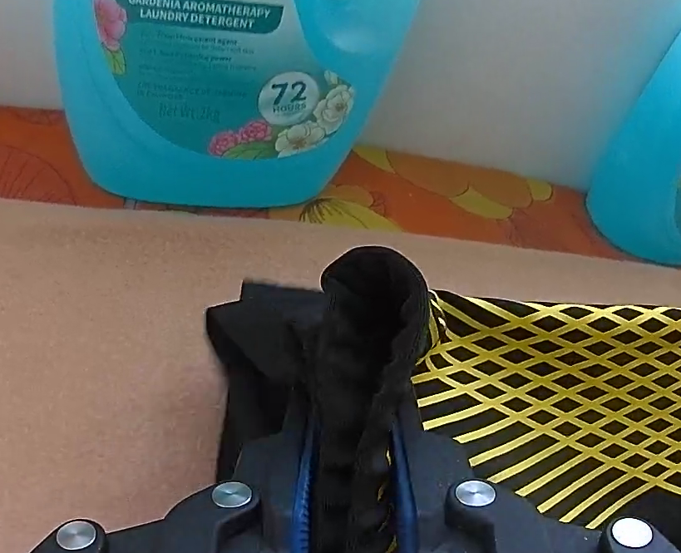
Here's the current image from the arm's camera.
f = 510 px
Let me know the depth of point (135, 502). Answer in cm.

14.0 centimeters or so.

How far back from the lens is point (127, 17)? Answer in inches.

Roughly 6.5 inches.

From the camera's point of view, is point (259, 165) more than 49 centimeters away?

no

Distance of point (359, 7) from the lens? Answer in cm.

Maybe 20.2 centimeters.

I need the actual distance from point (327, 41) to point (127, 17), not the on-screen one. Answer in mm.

That's roughly 82 millimeters.

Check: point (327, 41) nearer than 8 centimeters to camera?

no

